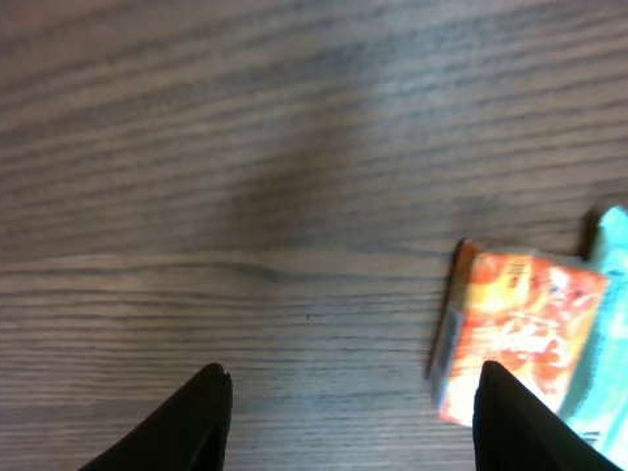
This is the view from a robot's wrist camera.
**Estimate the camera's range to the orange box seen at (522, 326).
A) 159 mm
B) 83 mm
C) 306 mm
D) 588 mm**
A

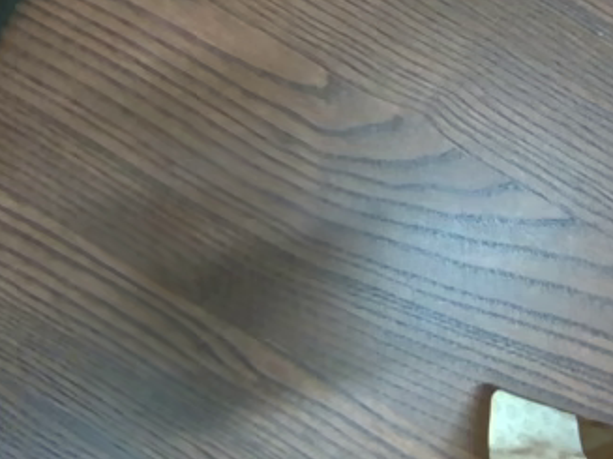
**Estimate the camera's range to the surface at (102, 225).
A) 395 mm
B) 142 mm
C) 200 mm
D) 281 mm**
D

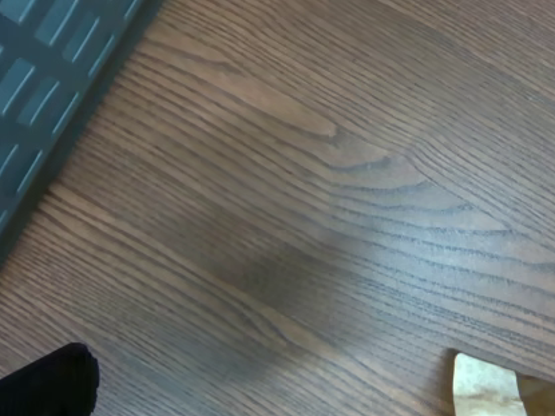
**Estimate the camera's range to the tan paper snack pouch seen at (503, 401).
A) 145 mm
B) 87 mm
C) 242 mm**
C

